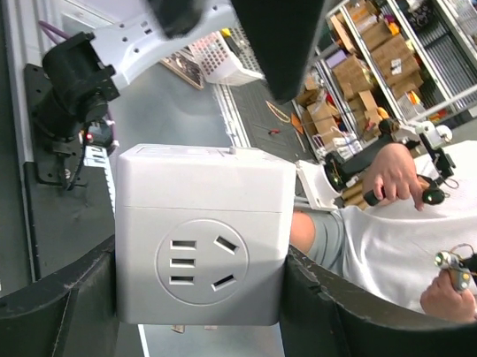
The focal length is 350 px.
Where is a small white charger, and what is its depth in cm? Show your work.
Location: (205, 212)
Edges: (116, 233), (288, 239)
Size in pixels = sqrt((288 - 116)^2 + (239 - 233)^2) = 172 px
True size: about 5.7 cm
Distance = focal length * true size / size in pixels = 350 * 5.7 / 172 = 11.6 cm
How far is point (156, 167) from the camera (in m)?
0.108
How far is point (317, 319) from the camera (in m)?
0.089
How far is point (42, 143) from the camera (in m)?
0.473
